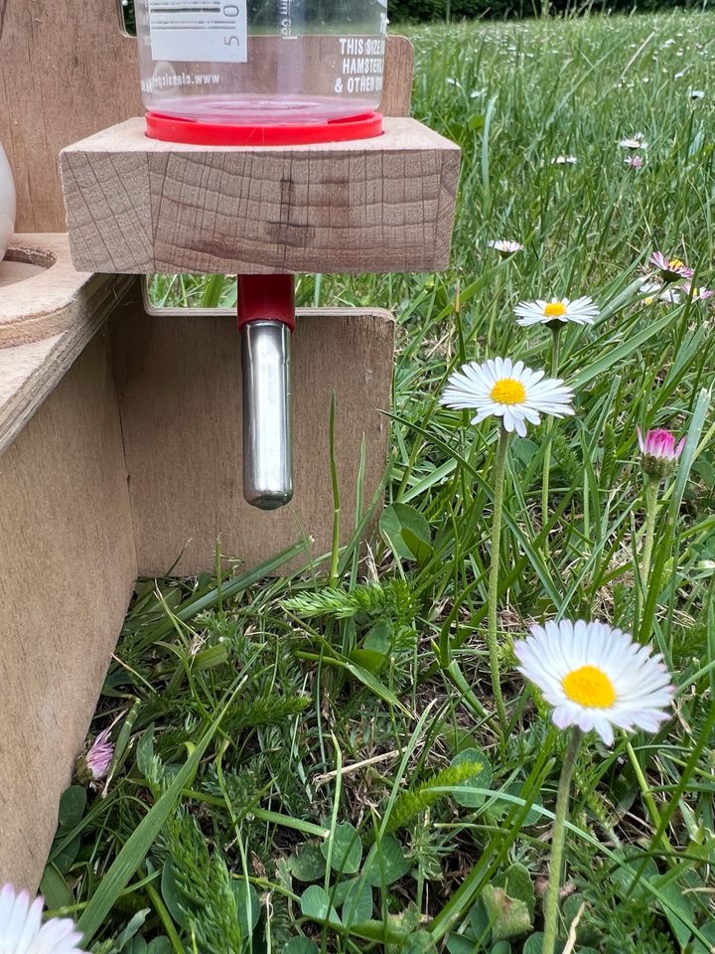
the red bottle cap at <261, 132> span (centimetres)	5.5
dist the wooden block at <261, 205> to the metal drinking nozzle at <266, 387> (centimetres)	4.2
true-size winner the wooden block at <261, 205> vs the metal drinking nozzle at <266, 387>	wooden block
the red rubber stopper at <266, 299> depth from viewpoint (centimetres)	32.6
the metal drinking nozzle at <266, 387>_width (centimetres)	1.1
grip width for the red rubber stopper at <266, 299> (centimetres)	1.4
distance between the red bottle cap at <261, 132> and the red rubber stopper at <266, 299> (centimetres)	4.1
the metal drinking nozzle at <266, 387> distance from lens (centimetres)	31.4
